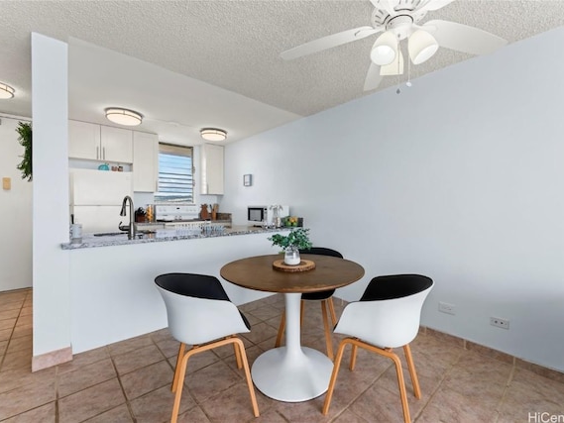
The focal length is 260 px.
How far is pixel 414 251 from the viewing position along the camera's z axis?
247 cm

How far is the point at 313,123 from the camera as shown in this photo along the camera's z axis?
3.50m

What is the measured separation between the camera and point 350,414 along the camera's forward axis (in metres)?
1.47

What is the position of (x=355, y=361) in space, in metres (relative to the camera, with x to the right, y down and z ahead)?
(0.57, 1.14, 1.93)

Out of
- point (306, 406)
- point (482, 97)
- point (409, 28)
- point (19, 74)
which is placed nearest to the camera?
point (409, 28)

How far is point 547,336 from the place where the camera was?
1.76m

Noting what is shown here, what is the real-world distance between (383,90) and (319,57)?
95 centimetres

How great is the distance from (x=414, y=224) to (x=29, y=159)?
3.37 metres

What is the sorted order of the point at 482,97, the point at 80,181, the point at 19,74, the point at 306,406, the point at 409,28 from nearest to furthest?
the point at 409,28, the point at 306,406, the point at 482,97, the point at 19,74, the point at 80,181

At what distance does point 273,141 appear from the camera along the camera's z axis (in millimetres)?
4193

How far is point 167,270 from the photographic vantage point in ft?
8.22

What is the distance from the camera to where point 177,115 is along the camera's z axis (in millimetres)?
3592

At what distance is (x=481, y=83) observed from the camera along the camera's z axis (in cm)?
206

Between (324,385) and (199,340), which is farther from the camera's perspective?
(324,385)

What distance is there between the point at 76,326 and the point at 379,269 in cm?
278

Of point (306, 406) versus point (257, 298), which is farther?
point (257, 298)

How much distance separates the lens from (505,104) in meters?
1.94

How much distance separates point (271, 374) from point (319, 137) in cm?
275

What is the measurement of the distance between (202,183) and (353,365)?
438 centimetres

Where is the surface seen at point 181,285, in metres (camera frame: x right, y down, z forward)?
(-0.66, 0.49, 1.73)

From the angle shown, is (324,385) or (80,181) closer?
(324,385)

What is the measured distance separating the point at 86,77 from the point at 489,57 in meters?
3.63

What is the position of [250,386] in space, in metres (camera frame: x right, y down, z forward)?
(-0.17, 0.98, 1.44)
